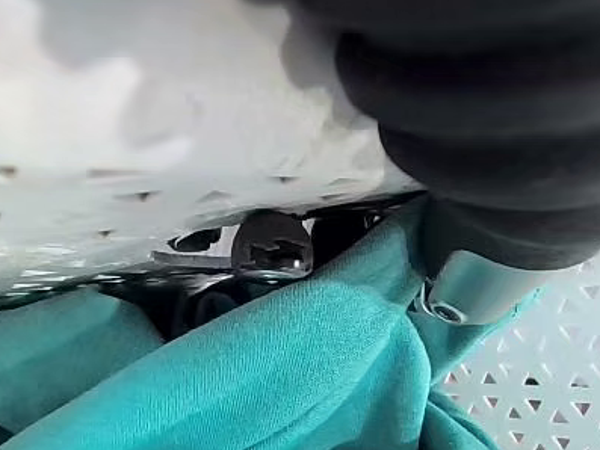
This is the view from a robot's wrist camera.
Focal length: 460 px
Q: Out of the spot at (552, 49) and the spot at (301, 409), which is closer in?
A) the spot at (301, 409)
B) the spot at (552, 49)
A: B)
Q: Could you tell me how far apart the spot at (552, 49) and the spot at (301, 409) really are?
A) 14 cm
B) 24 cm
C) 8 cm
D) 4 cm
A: C)
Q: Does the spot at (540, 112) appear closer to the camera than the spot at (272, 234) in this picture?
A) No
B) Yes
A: B)
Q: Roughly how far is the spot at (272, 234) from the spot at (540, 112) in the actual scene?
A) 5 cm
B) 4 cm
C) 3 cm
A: A)
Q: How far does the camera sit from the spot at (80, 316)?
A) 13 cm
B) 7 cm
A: A)
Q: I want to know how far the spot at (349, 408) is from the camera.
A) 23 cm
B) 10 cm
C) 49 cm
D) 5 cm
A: B)
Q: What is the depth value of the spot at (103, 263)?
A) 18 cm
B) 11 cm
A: B)
